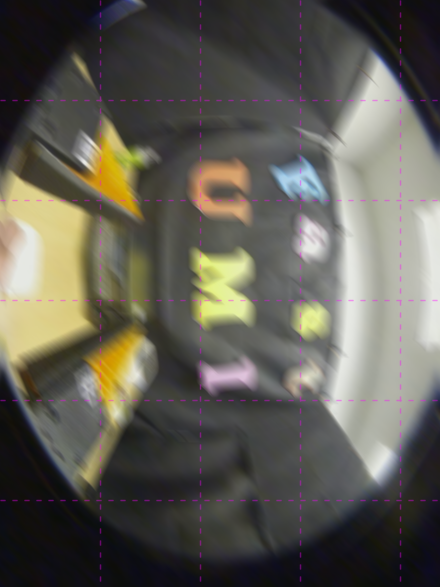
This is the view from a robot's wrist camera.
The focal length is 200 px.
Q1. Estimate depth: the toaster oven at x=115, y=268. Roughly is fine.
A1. 40 cm

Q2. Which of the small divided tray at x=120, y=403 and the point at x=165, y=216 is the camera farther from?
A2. the point at x=165, y=216

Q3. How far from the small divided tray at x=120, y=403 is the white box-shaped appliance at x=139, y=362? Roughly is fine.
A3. 26 cm

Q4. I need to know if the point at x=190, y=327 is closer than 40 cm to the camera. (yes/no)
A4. no

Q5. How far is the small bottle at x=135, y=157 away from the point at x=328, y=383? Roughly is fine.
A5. 186 cm

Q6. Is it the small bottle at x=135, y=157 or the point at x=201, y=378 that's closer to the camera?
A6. the small bottle at x=135, y=157

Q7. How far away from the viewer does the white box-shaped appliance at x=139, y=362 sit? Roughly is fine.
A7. 56 cm

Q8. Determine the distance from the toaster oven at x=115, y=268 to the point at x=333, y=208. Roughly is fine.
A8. 139 cm

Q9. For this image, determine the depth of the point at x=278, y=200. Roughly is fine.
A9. 95 cm

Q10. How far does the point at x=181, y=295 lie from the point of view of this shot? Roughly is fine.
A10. 89 cm

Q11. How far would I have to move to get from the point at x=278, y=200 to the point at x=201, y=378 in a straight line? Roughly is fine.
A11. 104 cm

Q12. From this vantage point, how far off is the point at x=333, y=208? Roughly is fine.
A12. 102 cm

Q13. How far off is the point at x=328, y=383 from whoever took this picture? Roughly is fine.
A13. 119 cm

